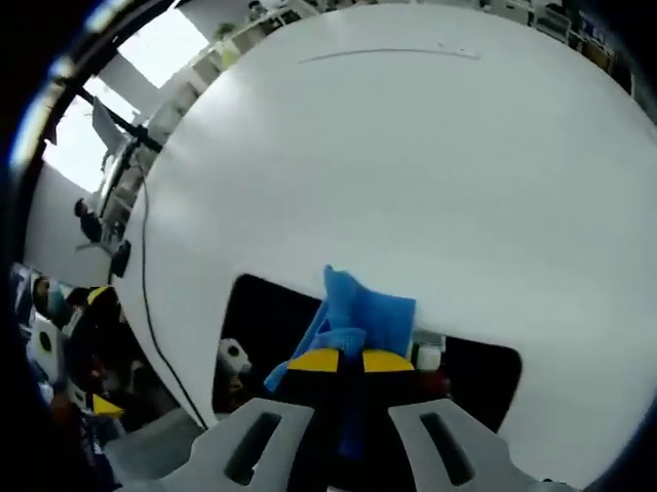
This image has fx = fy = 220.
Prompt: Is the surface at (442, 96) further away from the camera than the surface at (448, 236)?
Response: yes

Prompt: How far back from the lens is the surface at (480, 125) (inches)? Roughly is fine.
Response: 6

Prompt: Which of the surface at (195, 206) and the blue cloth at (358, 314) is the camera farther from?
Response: surface at (195, 206)

